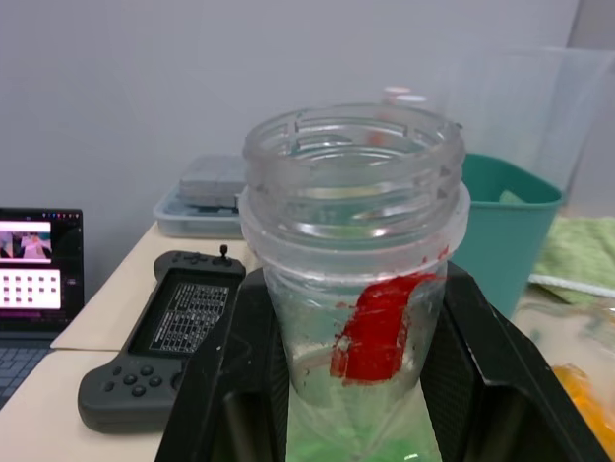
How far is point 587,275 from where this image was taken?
41.4 cm

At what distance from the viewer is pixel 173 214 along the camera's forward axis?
21.68 inches

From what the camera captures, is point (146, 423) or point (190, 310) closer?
point (146, 423)

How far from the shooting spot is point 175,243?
0.534 meters

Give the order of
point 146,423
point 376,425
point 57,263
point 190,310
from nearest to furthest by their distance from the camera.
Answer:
point 376,425, point 146,423, point 190,310, point 57,263

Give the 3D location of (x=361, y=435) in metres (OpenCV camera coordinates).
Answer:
(0.011, 0.042, 0.080)

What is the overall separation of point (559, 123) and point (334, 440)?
0.525 meters

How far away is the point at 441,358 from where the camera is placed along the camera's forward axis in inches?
2.62

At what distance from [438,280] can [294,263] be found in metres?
0.024

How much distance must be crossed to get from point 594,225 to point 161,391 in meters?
0.482

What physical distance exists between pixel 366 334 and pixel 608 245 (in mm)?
488

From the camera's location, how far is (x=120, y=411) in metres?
0.256

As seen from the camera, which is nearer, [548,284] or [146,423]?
[146,423]

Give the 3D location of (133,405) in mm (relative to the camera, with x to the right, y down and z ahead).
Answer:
(-116, 116, 258)

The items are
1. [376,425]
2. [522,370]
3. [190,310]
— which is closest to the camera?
[522,370]

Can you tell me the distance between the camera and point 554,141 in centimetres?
48.2

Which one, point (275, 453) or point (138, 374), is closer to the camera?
point (275, 453)

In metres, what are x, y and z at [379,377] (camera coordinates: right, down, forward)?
(0.013, 0.026, 0.068)

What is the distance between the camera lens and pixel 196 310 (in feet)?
1.202

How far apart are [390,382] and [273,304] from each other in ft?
0.083

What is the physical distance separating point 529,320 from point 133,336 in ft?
1.280

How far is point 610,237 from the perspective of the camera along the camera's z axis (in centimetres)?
43.1

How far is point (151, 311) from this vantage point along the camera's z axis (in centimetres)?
35.8
